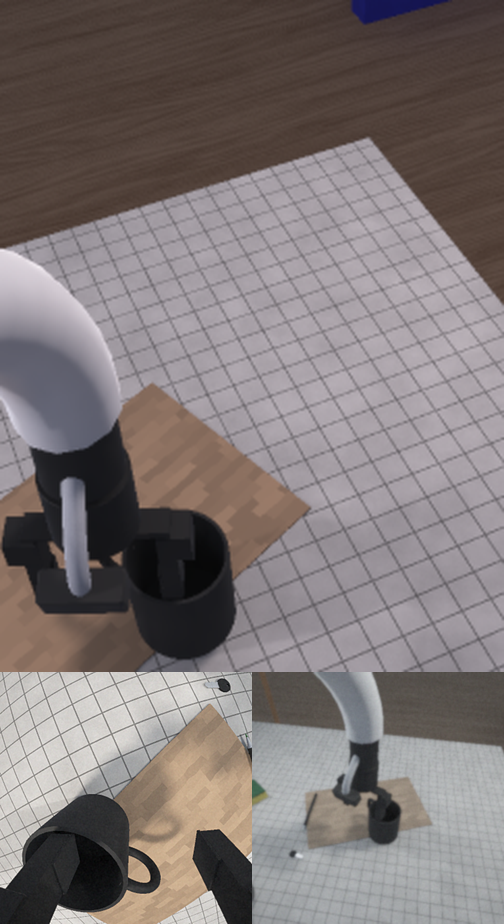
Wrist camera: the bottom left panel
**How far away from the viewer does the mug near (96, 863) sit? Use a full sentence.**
The mug near (96, 863) is at a depth of 183 millimeters.

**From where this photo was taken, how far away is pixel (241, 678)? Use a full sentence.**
The distance between the lens and pixel (241, 678) is 142 millimeters.

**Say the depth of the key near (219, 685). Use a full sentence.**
The key near (219, 685) is at a depth of 145 millimeters.

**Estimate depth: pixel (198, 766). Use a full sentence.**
The image puts pixel (198, 766) at a depth of 171 millimeters.

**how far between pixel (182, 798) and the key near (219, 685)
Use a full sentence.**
The distance separating pixel (182, 798) and the key near (219, 685) is roughly 147 millimeters.

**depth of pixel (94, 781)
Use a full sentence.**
Pixel (94, 781) sits 182 millimeters from the camera.

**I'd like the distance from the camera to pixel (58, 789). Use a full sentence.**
From where the picture was taken, pixel (58, 789) is about 186 millimeters away.

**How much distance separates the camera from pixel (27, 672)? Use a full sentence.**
Pixel (27, 672) is at a depth of 150 millimeters.

